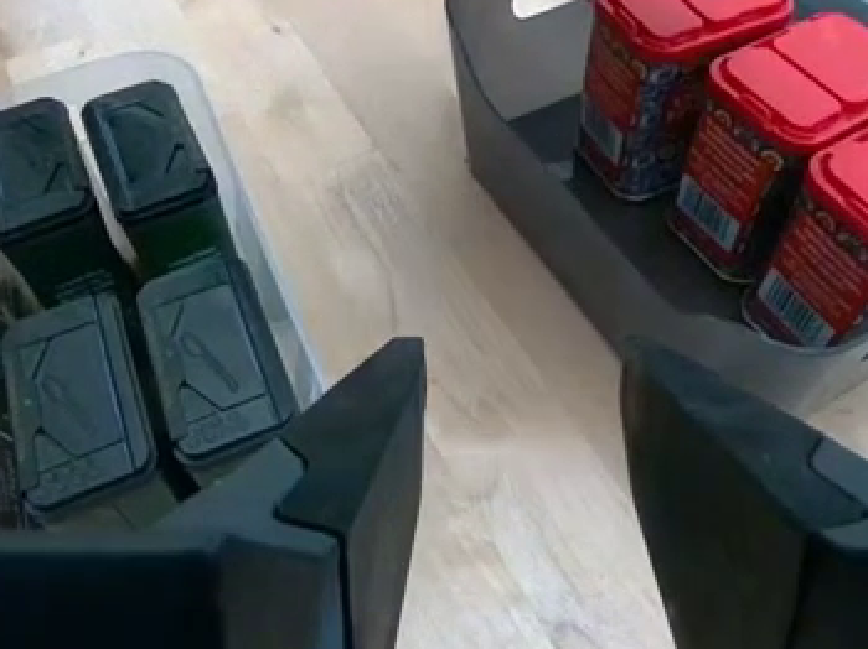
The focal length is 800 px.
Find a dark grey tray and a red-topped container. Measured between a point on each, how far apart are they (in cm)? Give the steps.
Dark grey tray: at (648, 291), depth ≈ 25.3 cm
Red-topped container: at (824, 78), depth ≈ 26.7 cm
Offset across the image ≈ 9.4 cm
Depth offset = 26.7 - 25.3 = 1.4 cm
Total distance = √(offset across the image² + depth offset²) = √(9.4² + 1.4²) = 9.5 cm
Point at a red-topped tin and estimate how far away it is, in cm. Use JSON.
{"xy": [670, 26], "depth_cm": 28.7}
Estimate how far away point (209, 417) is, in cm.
19.3
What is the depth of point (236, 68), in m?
0.41
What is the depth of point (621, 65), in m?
0.30
